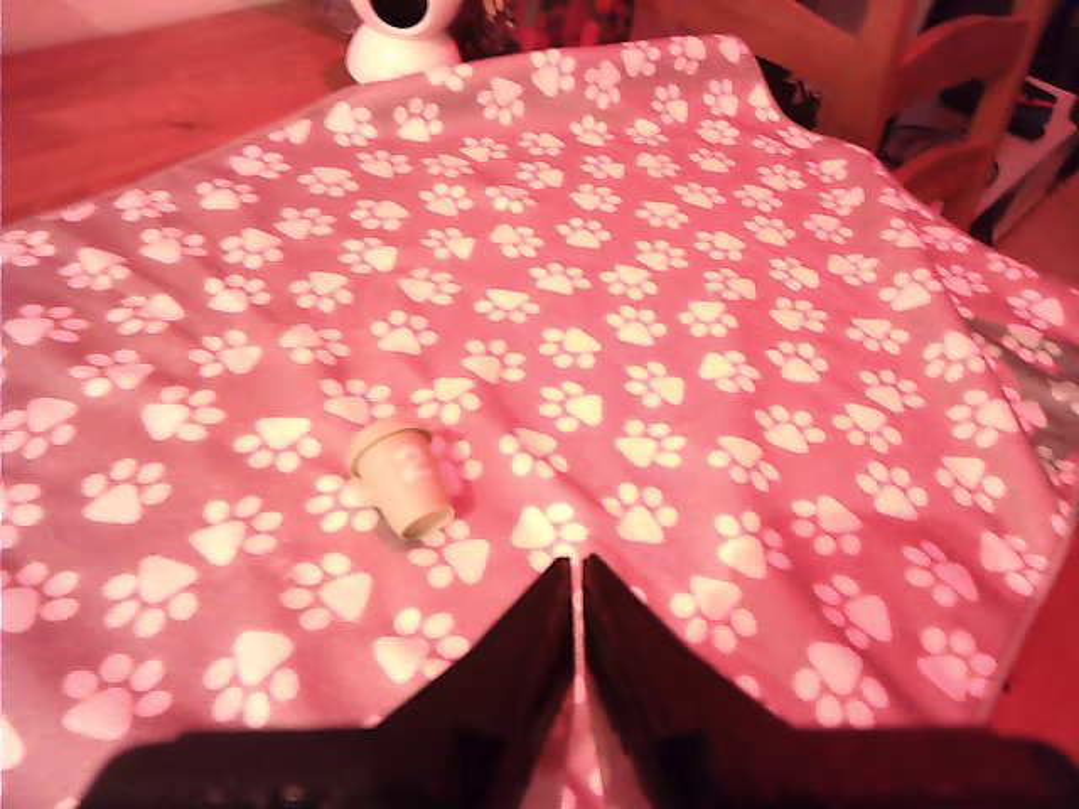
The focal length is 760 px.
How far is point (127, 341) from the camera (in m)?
0.362
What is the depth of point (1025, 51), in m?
0.766
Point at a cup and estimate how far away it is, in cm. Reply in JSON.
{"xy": [391, 459], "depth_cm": 29.9}
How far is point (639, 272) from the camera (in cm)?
45.5
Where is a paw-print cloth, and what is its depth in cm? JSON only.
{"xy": [687, 344], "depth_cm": 41.3}
